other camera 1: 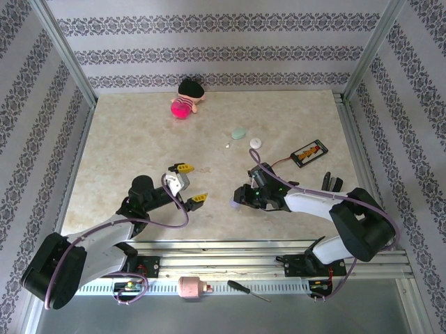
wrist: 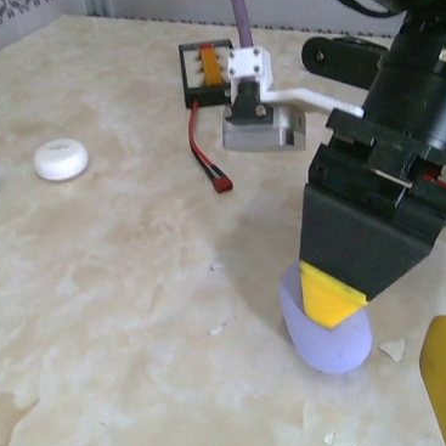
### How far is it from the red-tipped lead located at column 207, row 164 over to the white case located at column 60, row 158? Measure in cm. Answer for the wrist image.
12.9

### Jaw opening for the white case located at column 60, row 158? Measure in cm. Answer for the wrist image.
4.8

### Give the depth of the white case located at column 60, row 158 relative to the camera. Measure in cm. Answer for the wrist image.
42.0

